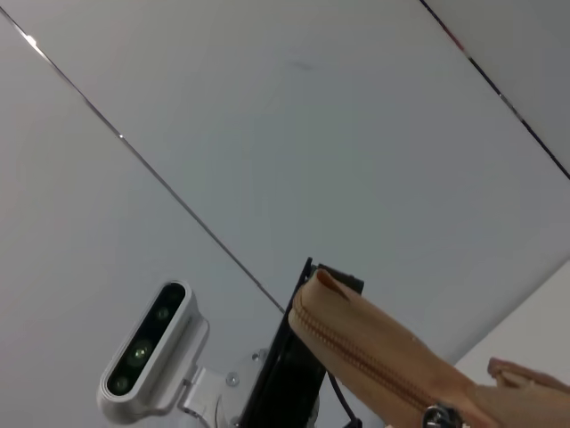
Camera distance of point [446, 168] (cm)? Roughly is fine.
70 centimeters
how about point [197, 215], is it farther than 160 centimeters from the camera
No
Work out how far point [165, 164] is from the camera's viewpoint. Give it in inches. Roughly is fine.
27 inches
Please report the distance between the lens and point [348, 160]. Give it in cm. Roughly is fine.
69 centimeters
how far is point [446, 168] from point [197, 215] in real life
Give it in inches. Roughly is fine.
13 inches
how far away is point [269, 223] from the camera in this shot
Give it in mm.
692 millimeters
